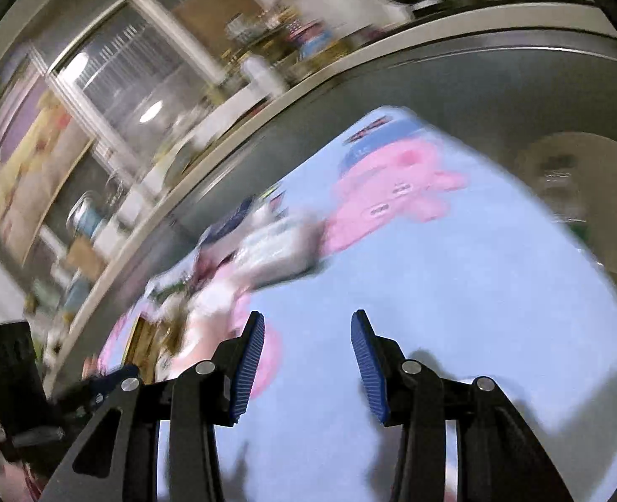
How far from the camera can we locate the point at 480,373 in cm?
10.4

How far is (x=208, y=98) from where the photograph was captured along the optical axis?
1.143 meters

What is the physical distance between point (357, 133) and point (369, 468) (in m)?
0.421

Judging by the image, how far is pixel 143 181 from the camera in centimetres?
111.8

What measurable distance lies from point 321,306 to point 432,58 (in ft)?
1.910

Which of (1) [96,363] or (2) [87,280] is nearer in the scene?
(1) [96,363]

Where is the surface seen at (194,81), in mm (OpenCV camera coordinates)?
(-653, -985, 1159)

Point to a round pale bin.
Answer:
[576, 183]

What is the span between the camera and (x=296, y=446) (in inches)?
5.41

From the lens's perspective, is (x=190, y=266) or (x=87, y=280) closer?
(x=190, y=266)

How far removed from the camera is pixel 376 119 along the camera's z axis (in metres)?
0.372

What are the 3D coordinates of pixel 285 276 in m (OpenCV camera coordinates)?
(-0.023, 0.025, 0.255)

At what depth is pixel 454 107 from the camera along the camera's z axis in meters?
0.473

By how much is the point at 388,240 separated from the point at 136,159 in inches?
60.35

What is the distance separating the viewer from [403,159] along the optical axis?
265mm

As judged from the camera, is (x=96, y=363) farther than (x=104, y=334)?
No

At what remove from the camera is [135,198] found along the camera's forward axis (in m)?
1.134

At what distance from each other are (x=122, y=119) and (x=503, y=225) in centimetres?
173.9
